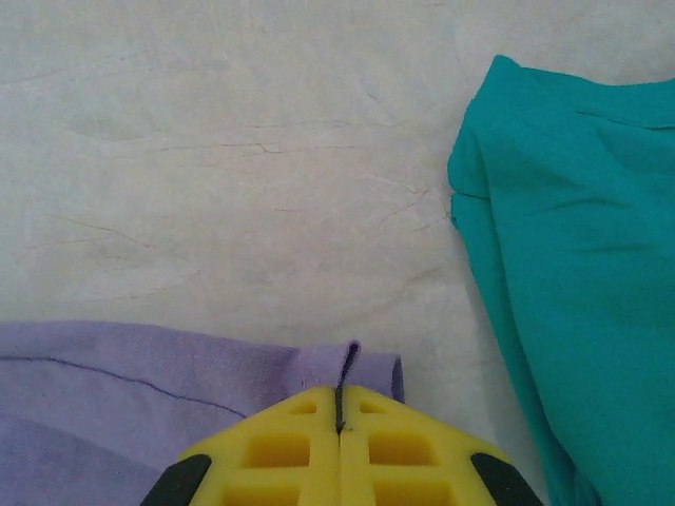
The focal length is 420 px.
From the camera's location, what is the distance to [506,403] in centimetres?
14.7

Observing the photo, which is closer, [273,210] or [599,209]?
[599,209]

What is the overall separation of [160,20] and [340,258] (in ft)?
0.54

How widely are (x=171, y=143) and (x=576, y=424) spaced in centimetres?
19.2

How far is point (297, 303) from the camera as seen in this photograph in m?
0.17

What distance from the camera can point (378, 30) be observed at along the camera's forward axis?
0.641 ft

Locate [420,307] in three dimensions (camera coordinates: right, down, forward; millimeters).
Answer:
(34, 20, 160)

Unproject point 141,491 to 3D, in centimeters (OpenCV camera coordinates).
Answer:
(-7.3, 9.1, 15.7)

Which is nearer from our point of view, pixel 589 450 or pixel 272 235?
pixel 589 450

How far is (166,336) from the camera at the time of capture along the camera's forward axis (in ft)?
0.54

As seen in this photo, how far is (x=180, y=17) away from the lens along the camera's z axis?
0.22 metres

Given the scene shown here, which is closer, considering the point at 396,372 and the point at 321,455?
the point at 321,455

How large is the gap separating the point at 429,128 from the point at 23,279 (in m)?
0.20

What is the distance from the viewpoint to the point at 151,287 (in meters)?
0.18

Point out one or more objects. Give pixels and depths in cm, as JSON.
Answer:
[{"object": "teal garment", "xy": [569, 264], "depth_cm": 11.0}]

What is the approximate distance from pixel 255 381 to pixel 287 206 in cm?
7.3

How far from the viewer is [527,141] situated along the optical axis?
0.12 metres

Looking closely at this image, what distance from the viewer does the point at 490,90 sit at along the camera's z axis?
0.13 meters
